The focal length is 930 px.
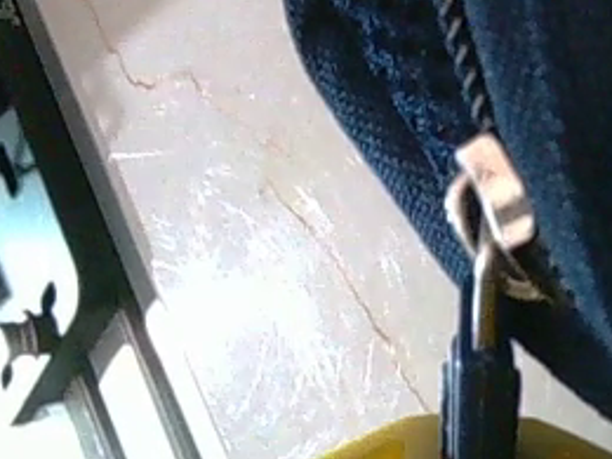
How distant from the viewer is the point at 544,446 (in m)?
0.084

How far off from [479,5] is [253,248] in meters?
0.107

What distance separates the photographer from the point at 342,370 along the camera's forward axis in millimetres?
155

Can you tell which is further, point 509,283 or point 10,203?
point 10,203

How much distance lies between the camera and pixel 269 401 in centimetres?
17.3

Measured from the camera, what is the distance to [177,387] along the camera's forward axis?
20.0 cm

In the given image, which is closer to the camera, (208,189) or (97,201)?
(208,189)

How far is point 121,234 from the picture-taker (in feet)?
0.700

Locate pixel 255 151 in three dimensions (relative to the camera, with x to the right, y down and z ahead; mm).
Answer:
(-9, -14, 168)

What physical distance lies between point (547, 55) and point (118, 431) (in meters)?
0.178

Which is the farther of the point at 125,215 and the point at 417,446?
the point at 125,215

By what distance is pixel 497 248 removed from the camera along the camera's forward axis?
79mm

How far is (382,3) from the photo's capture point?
0.289 ft

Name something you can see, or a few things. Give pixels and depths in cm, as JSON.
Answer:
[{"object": "metal slider", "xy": [493, 205], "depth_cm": 7.8}]

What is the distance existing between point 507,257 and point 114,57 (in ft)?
0.477

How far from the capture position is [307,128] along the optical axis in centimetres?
15.5

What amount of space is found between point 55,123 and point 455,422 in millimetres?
174

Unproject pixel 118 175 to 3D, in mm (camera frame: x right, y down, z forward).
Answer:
(-40, -12, 212)
